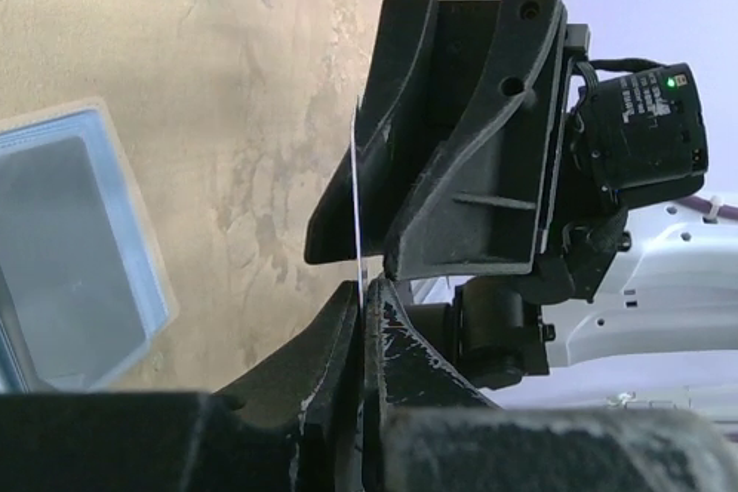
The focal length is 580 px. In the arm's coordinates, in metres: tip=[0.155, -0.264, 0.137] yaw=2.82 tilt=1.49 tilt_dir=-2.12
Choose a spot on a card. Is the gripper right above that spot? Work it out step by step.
Card: at (354, 190)
Where the gripper would land: (18, 330)
Offset right in the picture ~ 0.001 m
Offset up in the picture ~ 0.032 m
Picture right, in the arm's axes = (cos(yaw), sin(yaw)) = (cos(2.82), sin(2.82)) = (-0.949, 0.316)
Picture up, in the arm's axes = (-sin(yaw), cos(yaw)) = (-0.316, -0.949)
Move = offset right * picture right + offset up * picture up = 0.001 * (-0.949, 0.316) + 0.032 * (-0.316, -0.949) = (-0.011, -0.030) m
New position = tip + move = (0.155, -0.264) + (-0.011, -0.030) = (0.144, -0.294) m
Length of the move = sqrt((-0.011)**2 + (-0.030)**2) = 0.032 m
Lined up (within 0.02 m)? 0.032 >= 0.02, so no
